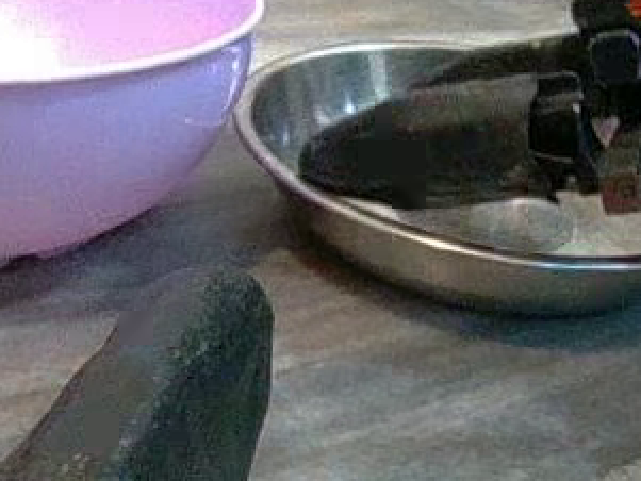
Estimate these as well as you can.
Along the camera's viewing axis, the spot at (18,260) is 9 inches out.
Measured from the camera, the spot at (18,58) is 11 inches away.
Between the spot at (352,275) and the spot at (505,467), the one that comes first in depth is the spot at (505,467).
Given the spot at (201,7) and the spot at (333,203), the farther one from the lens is the spot at (201,7).
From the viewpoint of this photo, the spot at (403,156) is 9 inches away.
